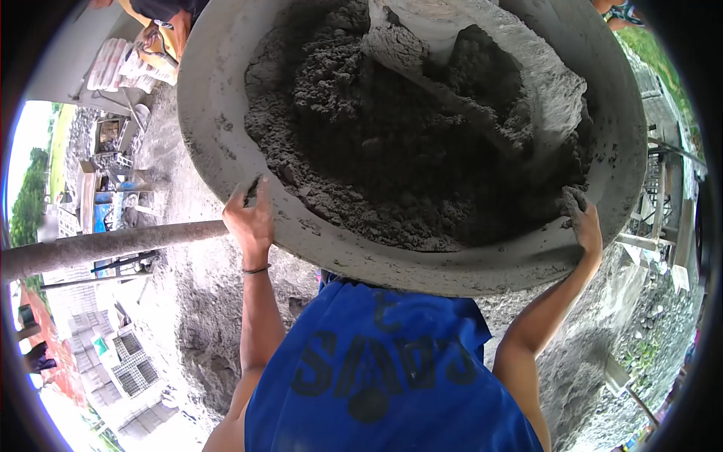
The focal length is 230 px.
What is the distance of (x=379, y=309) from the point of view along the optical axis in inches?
10.26

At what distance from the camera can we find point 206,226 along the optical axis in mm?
415

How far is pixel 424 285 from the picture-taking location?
338 millimetres

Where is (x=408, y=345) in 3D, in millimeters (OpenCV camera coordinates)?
(53, 116, 220)

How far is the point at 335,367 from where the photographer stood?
18.8 centimetres

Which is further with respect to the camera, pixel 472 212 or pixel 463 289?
pixel 472 212

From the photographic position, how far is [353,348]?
21.7 centimetres

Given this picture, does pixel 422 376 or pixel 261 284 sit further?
pixel 261 284

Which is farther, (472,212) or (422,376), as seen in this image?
(472,212)

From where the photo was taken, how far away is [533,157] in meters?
0.47

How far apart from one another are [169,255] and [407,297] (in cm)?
249.6

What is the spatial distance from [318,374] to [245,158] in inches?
23.31

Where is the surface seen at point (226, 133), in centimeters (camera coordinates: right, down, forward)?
(-37.1, -28.3, 53.9)

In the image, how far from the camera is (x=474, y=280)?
0.35 meters

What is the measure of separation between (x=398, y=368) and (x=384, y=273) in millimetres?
182

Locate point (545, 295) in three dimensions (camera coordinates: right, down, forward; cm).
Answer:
(34.3, 11.2, 31.2)

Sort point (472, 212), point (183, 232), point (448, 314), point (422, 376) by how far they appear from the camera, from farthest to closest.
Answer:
1. point (472, 212)
2. point (183, 232)
3. point (448, 314)
4. point (422, 376)

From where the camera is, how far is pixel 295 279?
61.07 inches

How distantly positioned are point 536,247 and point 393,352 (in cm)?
46.8

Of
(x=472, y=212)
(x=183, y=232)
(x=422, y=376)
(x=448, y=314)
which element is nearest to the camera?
(x=422, y=376)

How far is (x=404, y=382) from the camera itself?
17.5 cm

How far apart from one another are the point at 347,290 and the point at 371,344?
108 mm

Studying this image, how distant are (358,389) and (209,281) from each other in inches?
80.53
